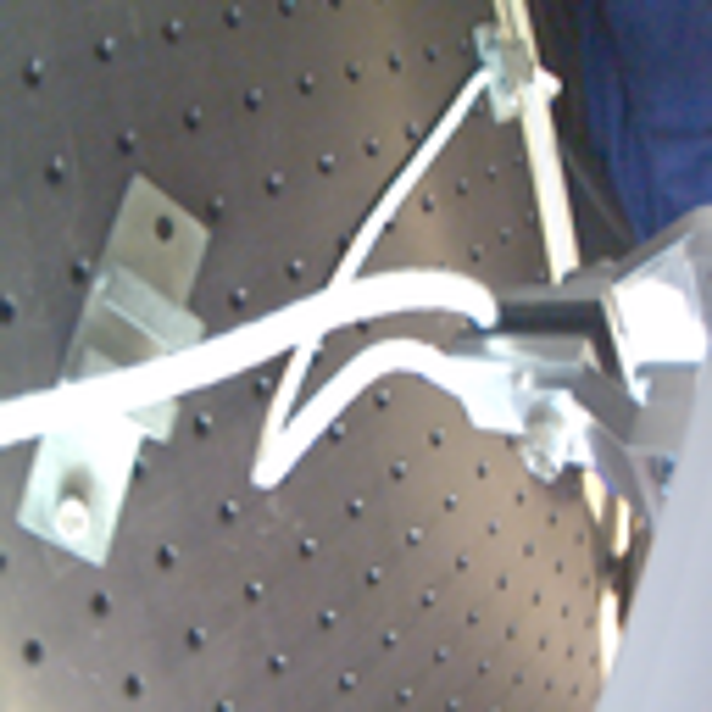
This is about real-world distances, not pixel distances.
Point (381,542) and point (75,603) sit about 12.7 cm from each other.
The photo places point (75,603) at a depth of 16.7 cm.
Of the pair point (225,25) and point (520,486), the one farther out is point (520,486).
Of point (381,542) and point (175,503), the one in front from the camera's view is point (175,503).
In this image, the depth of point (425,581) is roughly 26.0 cm.
